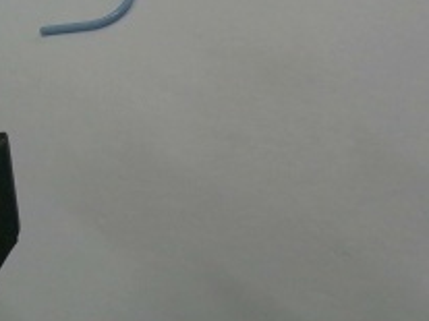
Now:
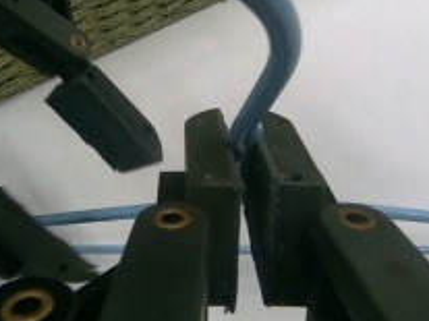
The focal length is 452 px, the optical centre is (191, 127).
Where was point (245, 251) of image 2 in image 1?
out of view
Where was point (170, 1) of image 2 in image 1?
out of view
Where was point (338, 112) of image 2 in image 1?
out of view
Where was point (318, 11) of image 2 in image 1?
out of view
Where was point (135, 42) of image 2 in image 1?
out of view
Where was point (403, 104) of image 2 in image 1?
out of view
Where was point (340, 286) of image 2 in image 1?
on the gripper
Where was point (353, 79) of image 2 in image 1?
out of view
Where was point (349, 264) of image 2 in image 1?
on the gripper
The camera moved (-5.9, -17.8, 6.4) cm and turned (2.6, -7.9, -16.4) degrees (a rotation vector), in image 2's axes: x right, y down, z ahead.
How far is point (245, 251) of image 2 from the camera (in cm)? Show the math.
Match in image 1: out of view, so can't triangulate
Depth by eye ~ 23.8 cm
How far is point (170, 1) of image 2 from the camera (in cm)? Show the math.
Match in image 1: out of view, so can't triangulate
Depth by eye ~ 33.4 cm
